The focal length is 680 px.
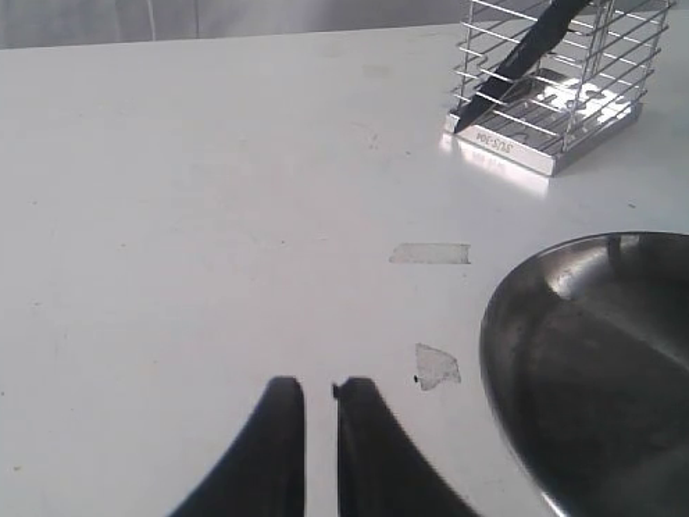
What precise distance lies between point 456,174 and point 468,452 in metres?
0.245

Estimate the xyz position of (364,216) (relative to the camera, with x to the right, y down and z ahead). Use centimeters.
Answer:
(1.3, -2.7, 44.3)

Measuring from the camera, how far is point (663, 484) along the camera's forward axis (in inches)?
11.63

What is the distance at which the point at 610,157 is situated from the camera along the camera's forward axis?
534 mm

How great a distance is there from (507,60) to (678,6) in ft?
1.810

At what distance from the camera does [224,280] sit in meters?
0.379

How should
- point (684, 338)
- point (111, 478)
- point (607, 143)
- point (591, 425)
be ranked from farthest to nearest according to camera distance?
point (607, 143) → point (684, 338) → point (591, 425) → point (111, 478)

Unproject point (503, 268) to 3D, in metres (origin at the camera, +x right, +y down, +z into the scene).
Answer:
(0.093, 0.006, 0.407)

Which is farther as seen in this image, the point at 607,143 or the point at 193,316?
the point at 607,143

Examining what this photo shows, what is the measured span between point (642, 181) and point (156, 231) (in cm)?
34.5

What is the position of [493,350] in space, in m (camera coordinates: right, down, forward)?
(0.073, 0.045, 0.340)

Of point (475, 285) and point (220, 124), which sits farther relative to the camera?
point (220, 124)

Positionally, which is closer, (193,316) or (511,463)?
(511,463)

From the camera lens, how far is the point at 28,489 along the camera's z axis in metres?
0.266

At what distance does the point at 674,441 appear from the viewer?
315 mm

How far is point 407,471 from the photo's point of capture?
0.086 m

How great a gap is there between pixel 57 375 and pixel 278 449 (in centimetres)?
24.6

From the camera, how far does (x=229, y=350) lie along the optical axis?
1.098 feet

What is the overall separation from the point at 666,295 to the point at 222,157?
0.991 ft

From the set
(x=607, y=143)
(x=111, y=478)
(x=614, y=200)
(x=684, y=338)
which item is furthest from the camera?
(x=607, y=143)

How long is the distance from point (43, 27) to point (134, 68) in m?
0.153

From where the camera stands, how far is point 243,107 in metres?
0.566

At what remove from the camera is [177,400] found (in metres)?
0.307
